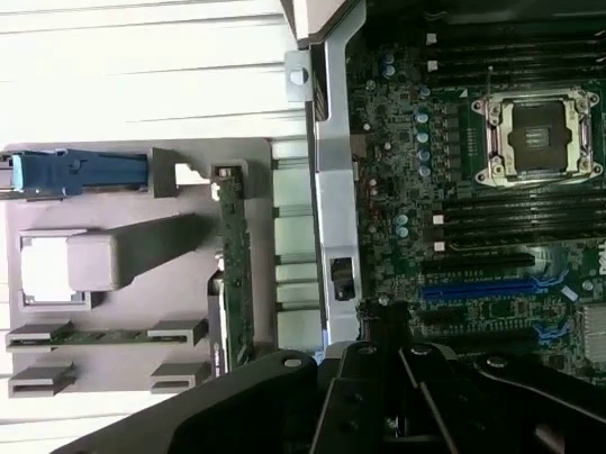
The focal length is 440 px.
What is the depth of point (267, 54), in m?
0.361
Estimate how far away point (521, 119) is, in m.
0.346
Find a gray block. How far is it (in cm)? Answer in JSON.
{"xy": [106, 257], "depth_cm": 22.1}
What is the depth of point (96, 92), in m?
0.363
